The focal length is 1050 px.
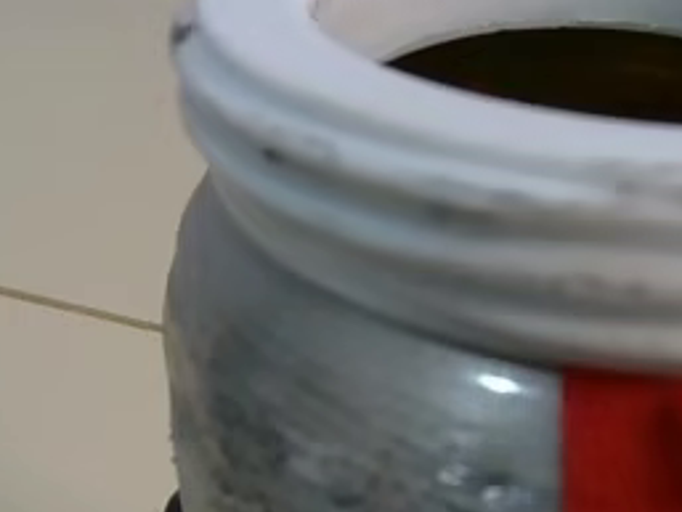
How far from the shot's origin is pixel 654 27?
66 mm

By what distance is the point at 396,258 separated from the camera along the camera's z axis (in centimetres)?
5.2

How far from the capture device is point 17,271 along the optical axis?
0.911 feet

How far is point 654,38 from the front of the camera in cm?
6.6

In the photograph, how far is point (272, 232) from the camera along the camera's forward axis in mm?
55

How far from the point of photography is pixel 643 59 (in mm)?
67

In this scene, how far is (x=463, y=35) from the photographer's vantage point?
0.216 ft

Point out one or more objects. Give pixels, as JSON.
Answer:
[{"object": "jar", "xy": [632, 484]}]

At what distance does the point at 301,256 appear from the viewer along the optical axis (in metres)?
0.06
